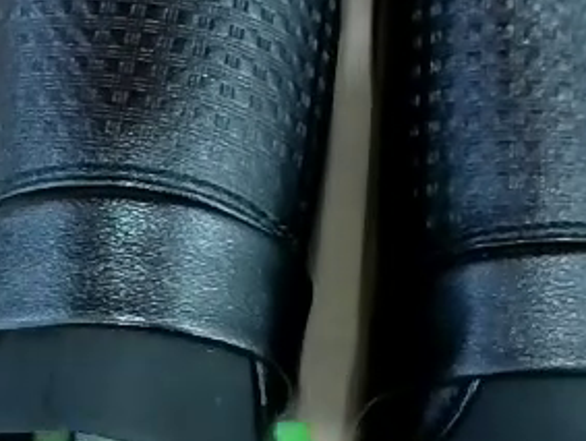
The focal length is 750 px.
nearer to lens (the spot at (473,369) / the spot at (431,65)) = spot at (473,369)
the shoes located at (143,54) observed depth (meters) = 0.126
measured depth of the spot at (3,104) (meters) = 0.126
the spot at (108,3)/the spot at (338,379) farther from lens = spot at (338,379)
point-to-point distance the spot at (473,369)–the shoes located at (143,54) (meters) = 0.078
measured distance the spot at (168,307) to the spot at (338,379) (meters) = 0.113
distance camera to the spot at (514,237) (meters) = 0.131
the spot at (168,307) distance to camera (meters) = 0.113
